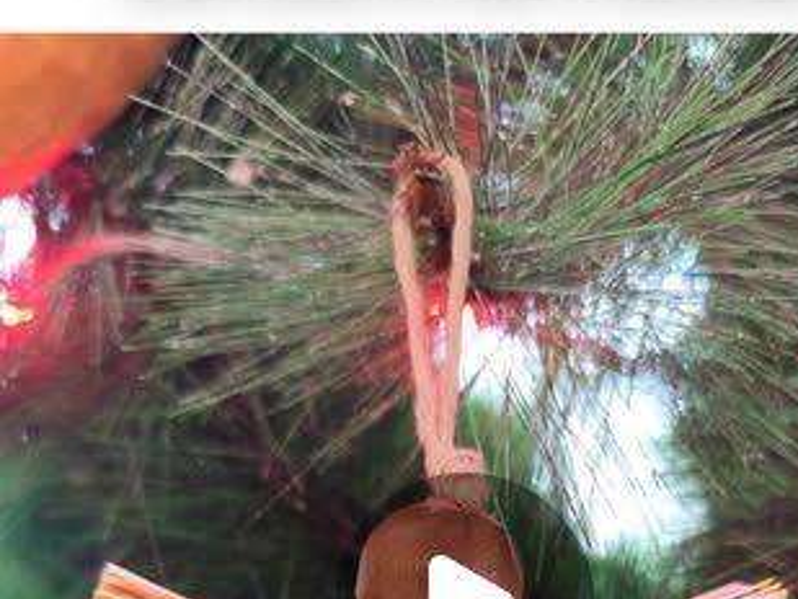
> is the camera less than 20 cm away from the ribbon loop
no
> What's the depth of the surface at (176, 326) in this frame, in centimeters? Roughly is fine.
Roughly 27 cm from the viewpoint.
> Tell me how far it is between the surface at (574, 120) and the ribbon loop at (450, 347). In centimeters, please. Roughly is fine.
Approximately 4 cm.
